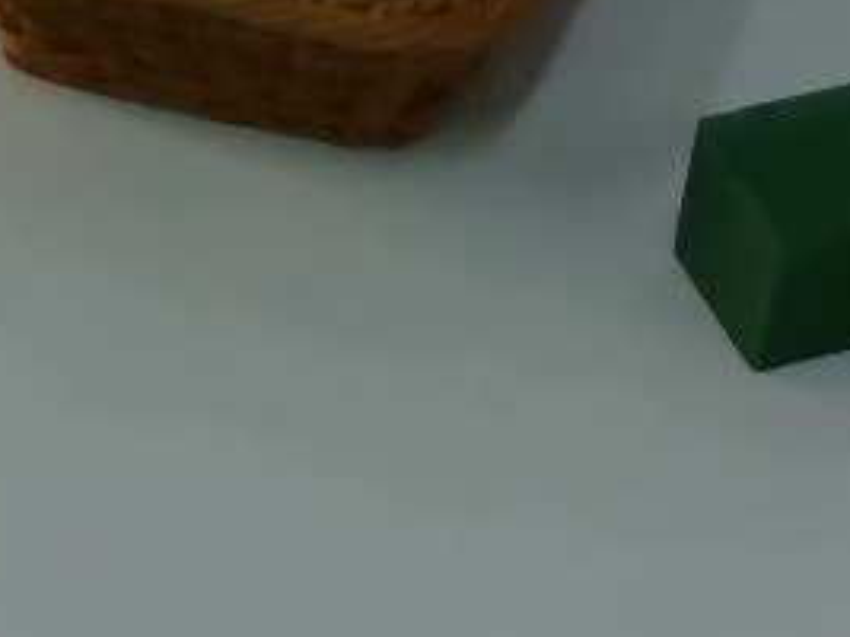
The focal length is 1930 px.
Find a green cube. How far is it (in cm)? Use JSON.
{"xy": [816, 224], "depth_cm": 48.2}
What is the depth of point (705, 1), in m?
0.62
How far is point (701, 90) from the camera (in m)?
0.59
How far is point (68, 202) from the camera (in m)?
0.57
